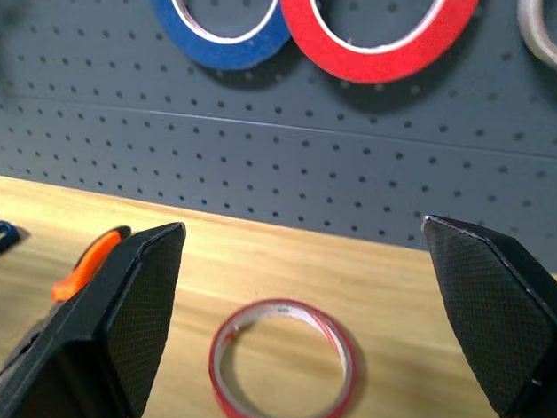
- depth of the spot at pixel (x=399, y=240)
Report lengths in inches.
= 12.3
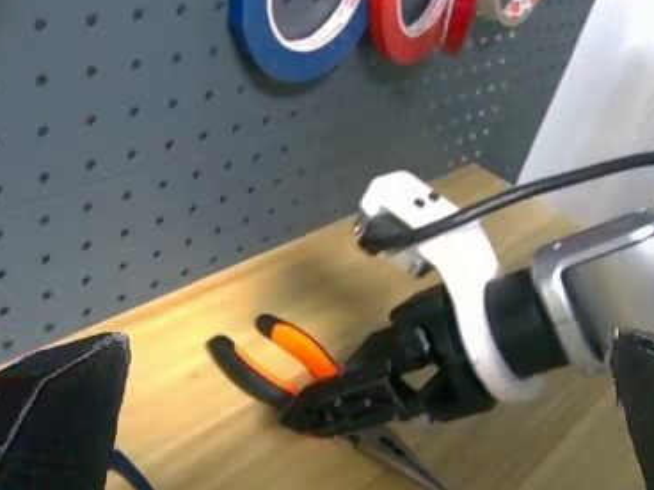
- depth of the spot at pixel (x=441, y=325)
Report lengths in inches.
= 13.1
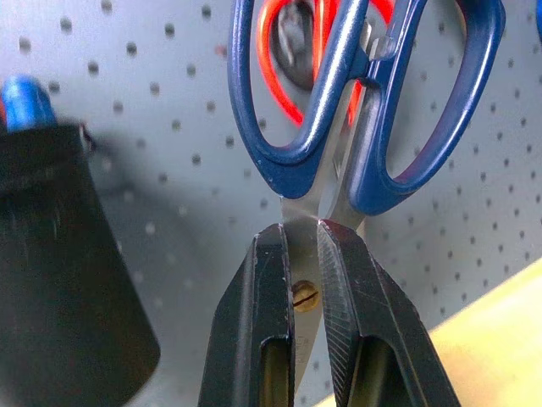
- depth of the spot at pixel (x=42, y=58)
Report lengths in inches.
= 7.1
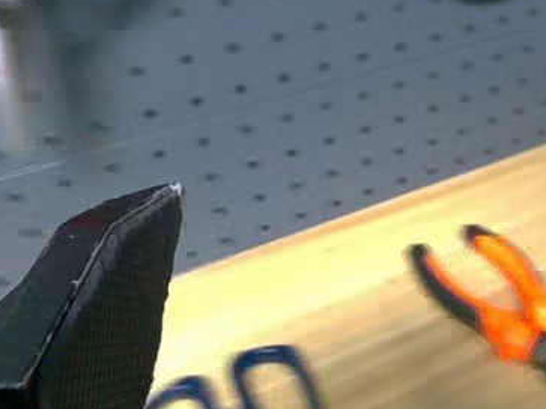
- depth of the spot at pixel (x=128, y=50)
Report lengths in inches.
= 11.2
